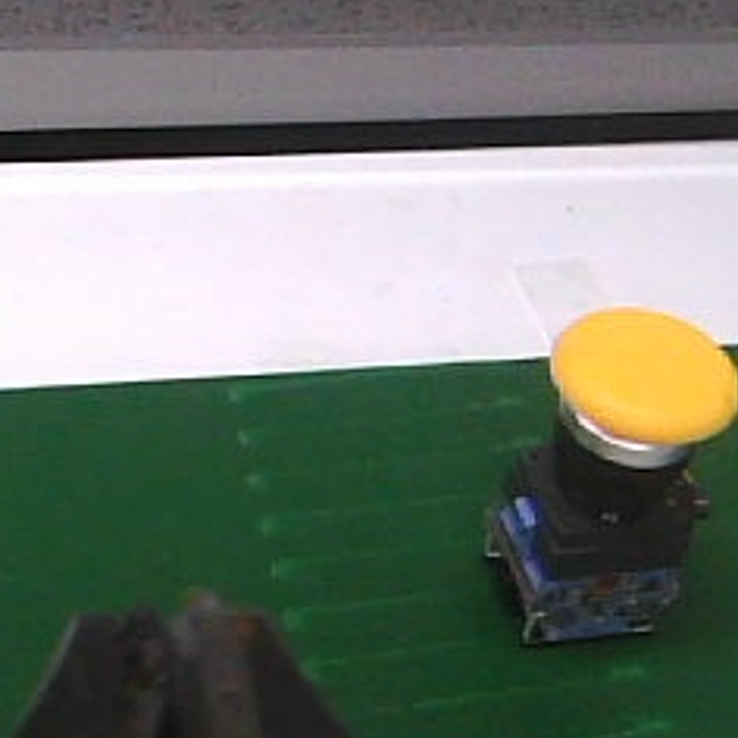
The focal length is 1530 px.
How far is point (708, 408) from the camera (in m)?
0.309
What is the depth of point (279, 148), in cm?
62.7
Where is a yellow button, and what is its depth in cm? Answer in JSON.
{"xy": [639, 370], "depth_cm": 31.6}
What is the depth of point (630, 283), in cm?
56.7
